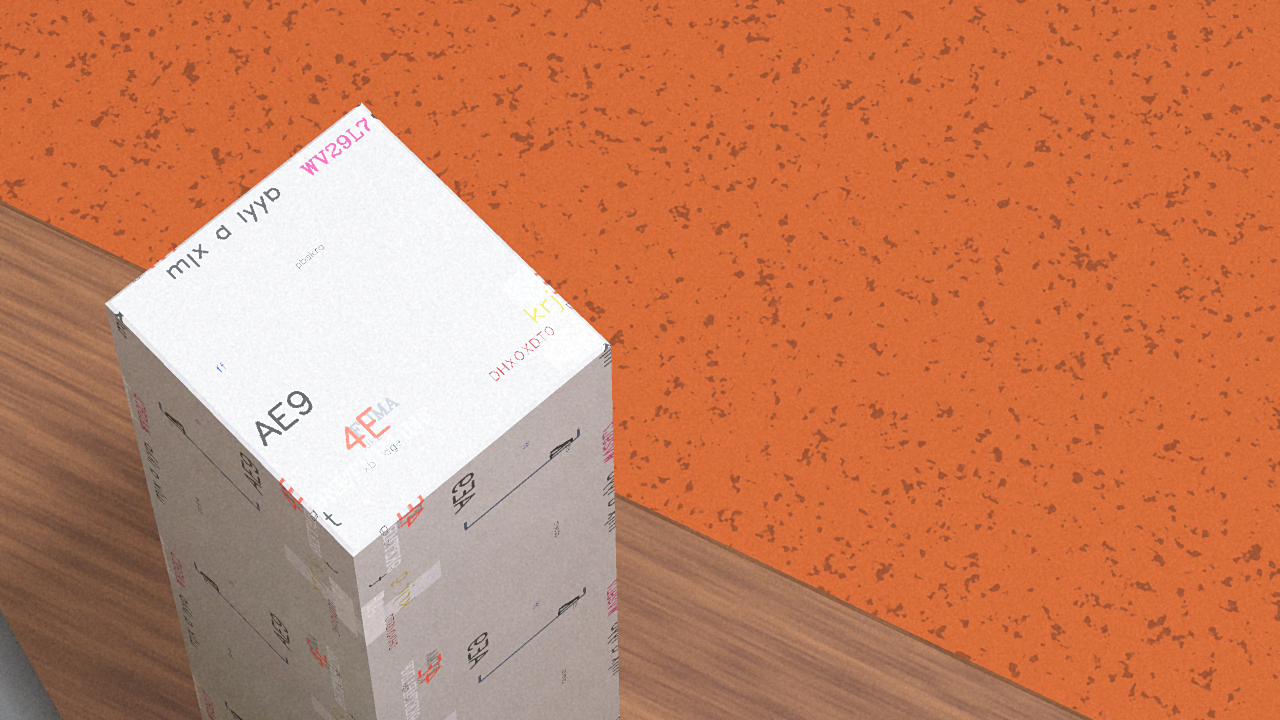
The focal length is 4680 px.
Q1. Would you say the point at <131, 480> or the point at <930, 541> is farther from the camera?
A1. the point at <930, 541>

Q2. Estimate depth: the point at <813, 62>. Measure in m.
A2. approximately 2.16 m

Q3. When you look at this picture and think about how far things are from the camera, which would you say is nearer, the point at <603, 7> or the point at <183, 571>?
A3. the point at <183, 571>

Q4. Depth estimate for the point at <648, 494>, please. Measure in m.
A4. approximately 2.06 m

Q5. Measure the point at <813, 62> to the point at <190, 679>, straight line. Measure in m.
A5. approximately 1.13 m

